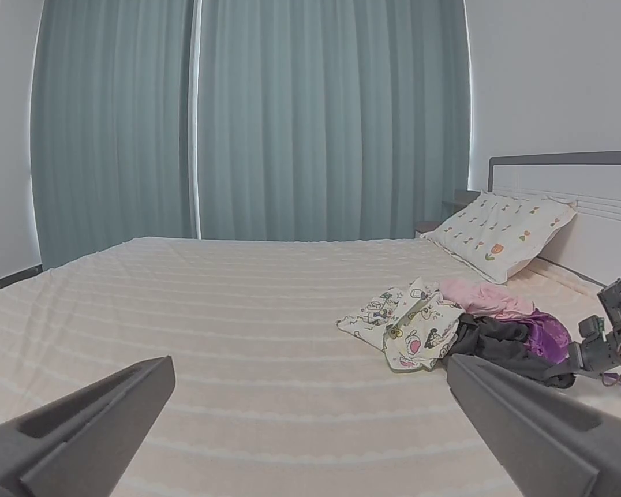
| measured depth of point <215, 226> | 1.93 m |
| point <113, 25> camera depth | 1.58 m |
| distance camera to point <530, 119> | 1.09 m |
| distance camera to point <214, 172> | 1.84 m |
